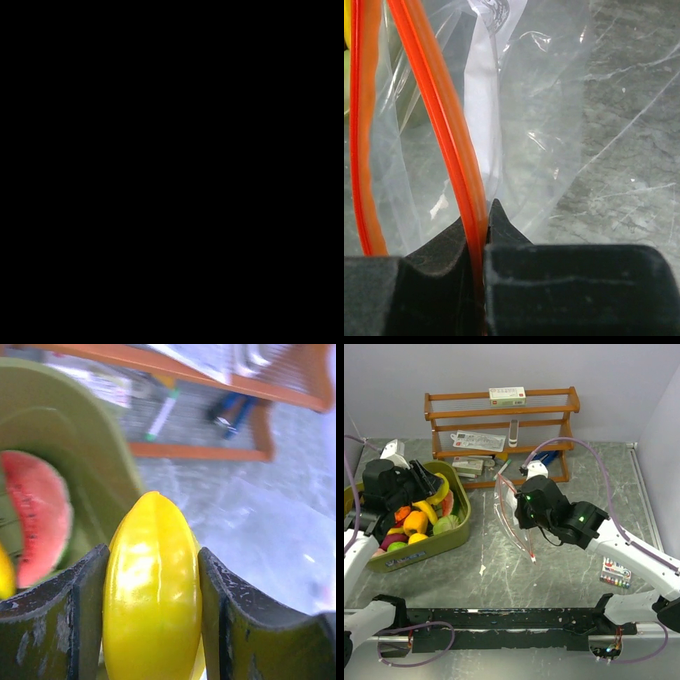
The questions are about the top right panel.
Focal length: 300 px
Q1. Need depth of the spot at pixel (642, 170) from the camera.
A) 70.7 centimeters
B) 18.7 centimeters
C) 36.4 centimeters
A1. C)

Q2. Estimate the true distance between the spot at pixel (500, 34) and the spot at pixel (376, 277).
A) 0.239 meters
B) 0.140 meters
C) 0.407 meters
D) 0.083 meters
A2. C)

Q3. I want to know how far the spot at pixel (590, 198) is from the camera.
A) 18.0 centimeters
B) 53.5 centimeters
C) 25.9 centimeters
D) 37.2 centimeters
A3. D)

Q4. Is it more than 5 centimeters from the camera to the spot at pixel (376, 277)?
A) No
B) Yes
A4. A)

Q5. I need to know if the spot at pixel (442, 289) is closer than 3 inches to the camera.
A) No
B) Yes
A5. B)

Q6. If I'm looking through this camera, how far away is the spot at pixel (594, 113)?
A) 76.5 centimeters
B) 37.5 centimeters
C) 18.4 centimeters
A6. B)

